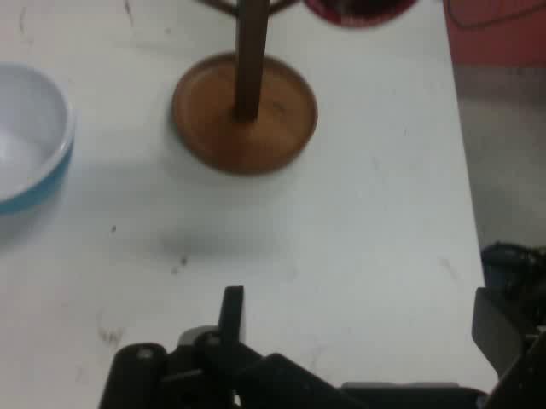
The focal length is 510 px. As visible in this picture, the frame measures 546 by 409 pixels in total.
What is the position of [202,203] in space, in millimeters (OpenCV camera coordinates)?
(-67, -1, 483)

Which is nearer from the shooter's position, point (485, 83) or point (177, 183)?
point (177, 183)

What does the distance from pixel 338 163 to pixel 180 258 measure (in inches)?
7.18

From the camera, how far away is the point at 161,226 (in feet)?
1.541

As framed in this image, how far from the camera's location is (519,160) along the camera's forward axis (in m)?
1.179

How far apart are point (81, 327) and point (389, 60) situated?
16.60 inches

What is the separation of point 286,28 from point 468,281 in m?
0.342

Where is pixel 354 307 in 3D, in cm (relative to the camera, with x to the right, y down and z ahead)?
(7.0, 9.0, 44.9)

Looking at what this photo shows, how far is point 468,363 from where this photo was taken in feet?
1.428

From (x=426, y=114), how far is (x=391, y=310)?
8.81 inches

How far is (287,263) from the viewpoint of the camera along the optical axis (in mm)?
462

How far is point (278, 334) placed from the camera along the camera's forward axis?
0.433 meters

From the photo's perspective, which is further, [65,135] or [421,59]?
[421,59]

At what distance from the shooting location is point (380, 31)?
606 mm

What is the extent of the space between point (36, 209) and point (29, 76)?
0.119 m

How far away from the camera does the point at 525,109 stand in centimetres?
125.2

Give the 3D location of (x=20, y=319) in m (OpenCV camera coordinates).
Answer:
(-0.205, 0.094, 0.422)

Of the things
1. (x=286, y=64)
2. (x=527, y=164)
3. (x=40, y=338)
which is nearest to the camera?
(x=40, y=338)

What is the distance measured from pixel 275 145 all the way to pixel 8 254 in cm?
25.7

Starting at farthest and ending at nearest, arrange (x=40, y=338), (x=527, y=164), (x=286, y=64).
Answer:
(x=527, y=164)
(x=286, y=64)
(x=40, y=338)

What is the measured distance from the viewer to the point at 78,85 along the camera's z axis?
0.535 metres

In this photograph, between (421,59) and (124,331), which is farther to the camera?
(421,59)

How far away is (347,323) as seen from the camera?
0.442m
